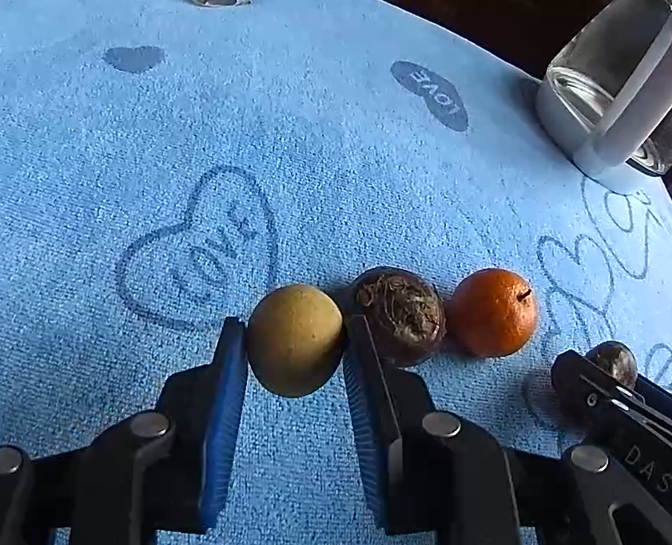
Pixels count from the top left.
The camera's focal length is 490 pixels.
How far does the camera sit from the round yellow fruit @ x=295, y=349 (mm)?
113 mm

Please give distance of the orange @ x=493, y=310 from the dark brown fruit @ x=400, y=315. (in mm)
43 mm

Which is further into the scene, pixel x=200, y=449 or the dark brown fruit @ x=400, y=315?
the dark brown fruit @ x=400, y=315

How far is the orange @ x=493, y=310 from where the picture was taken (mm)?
192 mm

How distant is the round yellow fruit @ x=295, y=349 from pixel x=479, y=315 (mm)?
105 mm

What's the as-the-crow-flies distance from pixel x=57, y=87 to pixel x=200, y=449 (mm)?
195 mm

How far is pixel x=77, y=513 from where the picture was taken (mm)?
56 mm

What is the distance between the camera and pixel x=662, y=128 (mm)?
344 mm

